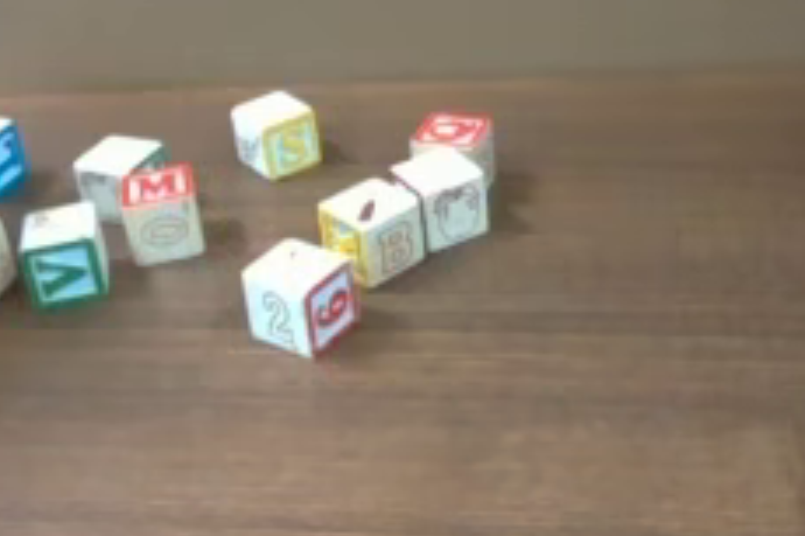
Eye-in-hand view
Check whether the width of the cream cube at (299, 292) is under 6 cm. Yep.
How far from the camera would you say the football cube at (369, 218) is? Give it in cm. 44.9 cm.
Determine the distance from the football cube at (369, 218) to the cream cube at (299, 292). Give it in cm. 5.0 cm.
